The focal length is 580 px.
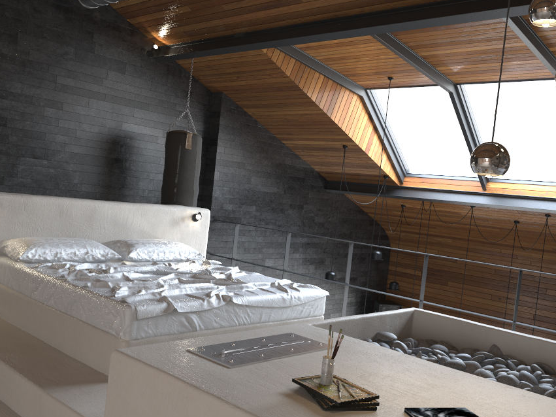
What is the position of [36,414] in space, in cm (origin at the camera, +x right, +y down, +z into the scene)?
(-125, 107, 300)

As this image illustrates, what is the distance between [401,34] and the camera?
19.0ft

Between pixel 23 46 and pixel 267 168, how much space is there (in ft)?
12.2

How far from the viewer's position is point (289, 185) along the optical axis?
8.97 m

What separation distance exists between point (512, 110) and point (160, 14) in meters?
4.22

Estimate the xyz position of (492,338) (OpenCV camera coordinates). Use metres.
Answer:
(1.47, 0.89, 3.93)

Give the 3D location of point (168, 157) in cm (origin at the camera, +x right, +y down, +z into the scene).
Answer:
(-127, -59, 675)

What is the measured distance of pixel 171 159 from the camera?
672 cm

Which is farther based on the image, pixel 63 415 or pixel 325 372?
pixel 63 415

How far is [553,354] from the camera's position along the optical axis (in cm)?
365

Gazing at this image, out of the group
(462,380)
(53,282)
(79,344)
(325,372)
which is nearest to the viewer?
(325,372)

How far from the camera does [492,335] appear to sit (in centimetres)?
393

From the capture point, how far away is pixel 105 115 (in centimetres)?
680

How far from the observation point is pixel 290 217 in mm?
9059

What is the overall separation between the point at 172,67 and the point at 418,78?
3.08 m

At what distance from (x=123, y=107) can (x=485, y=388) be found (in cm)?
560

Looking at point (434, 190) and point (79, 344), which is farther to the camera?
point (434, 190)

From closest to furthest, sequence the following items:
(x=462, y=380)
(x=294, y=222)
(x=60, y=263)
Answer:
(x=462, y=380) → (x=60, y=263) → (x=294, y=222)

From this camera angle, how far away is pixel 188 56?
269 inches

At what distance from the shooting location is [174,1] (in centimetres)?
613

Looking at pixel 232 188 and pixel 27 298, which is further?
pixel 232 188

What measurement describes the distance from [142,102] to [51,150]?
132 cm

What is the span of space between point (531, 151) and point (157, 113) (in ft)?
15.4
